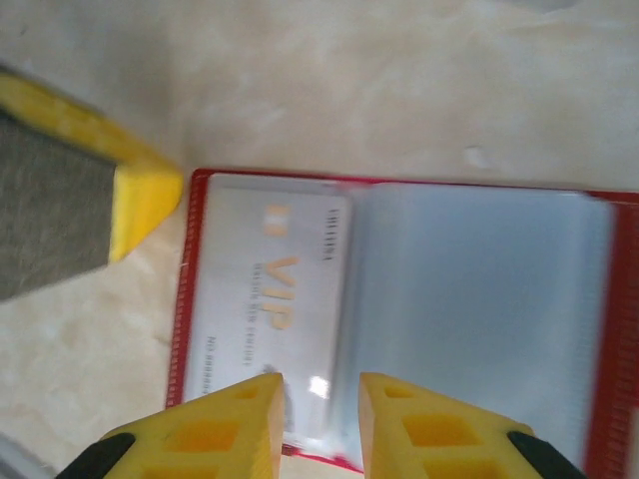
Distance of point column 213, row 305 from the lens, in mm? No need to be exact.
Approx. 151 mm.
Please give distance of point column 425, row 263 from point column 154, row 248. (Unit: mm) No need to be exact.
Approx. 116 mm.
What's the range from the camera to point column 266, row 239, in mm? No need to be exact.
Approx. 145 mm.
